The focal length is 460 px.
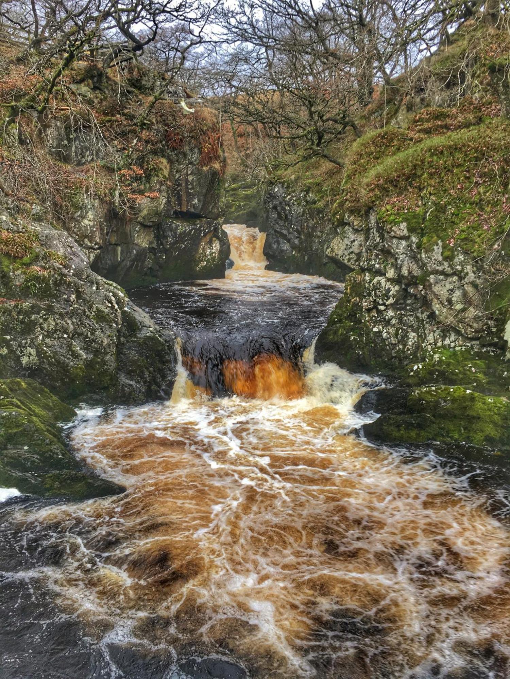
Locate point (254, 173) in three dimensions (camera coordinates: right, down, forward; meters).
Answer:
(-0.02, -7.11, 19.72)

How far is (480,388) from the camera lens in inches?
277

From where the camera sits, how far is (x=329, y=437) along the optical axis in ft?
24.1

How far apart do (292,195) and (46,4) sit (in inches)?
353

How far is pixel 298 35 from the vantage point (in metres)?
14.3

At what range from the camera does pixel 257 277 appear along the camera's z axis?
643 inches

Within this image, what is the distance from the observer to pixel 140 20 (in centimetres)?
1120

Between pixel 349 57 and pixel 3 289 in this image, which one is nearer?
pixel 3 289

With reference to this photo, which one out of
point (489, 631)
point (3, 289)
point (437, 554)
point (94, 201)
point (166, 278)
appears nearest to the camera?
point (489, 631)

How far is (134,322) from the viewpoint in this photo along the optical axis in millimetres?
9164

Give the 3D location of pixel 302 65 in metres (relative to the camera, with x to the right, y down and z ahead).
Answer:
(1.29, -7.49, 12.53)

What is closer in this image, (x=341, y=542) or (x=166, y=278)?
(x=341, y=542)

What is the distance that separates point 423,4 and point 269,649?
1140 centimetres

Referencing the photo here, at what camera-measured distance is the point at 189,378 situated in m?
9.23

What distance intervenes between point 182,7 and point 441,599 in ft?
43.8

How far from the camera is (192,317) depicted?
1097 cm

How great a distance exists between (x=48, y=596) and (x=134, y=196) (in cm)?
1014

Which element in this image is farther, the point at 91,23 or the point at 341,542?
the point at 91,23

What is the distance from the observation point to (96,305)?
28.1 feet

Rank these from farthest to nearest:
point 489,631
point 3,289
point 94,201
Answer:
point 94,201 > point 3,289 > point 489,631

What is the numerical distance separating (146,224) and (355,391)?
7.89 m

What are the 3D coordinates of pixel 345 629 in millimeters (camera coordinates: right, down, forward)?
(755, 2418, 3828)

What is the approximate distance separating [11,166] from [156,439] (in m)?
6.11
